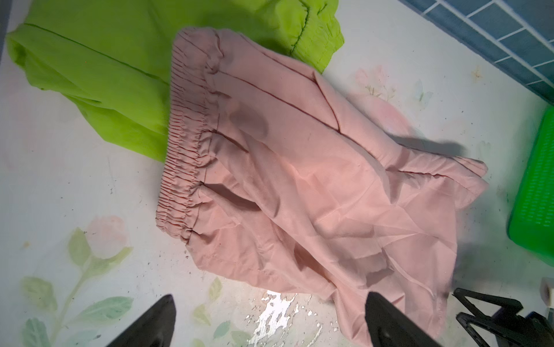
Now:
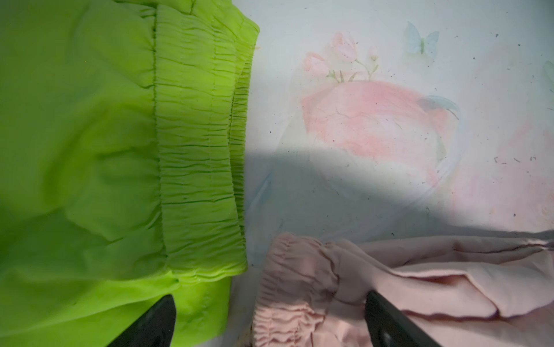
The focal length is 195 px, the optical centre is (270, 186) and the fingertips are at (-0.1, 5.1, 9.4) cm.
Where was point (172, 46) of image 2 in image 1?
[311, 32]
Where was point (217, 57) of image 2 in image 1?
[326, 48]
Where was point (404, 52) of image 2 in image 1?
[411, 95]
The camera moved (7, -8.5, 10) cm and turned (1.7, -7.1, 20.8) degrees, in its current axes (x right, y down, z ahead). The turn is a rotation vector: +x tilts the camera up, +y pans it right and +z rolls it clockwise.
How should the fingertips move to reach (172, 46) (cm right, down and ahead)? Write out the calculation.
Match in image 1: (311, 32)
Lens distortion: small
Without the rotation = (311, 32) rotated by (-1.7, 7.1, -20.8) degrees = (278, 30)
Shift in x = 278 − 172 = 106 px
Pixels from centre = 278 − 270 = 8 px
Depth = (focal length × move right − pixels from centre × move ahead) ÷ shift = (195 × 7 − 8 × 10) ÷ 106 = (1365 − 80) ÷ 106 = 1285 ÷ 106 = 12.1 cm
Right of the camera ≈ -6.1 cm
Down from the camera ≈ -8.1 cm
Offset = (right, down, depth) − fingertips = (-6.1, -8.1, 12.1) − (-0.1, 5.1, 9.4) = (-6.0, -13.2, 2.7) cm
Between the fingers? no
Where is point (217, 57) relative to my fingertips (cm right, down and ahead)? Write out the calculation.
Match in image 1: (326, 48)
Lens distortion: small
Without the rotation = (326, 48) rotated by (-1.7, 7.1, -20.8) degrees = (298, 38)
Shift in x = 298 − 217 = 81 px
Pixels from centre = 298 − 270 = 28 px
Depth = (focal length × move right − pixels from centre × move ahead) ÷ shift = (195 × 7 − 28 × 10) ÷ 81 = (1365 − 280) ÷ 81 = 1085 ÷ 81 = 13.4 cm
Right of the camera ≈ -3.6 cm
Down from the camera ≈ -8.4 cm
Offset = (right, down, depth) − fingertips = (-3.6, -8.4, 13.4) − (-0.1, 5.1, 9.4) = (-3.5, -13.5, 4.0) cm
Between the fingers? no
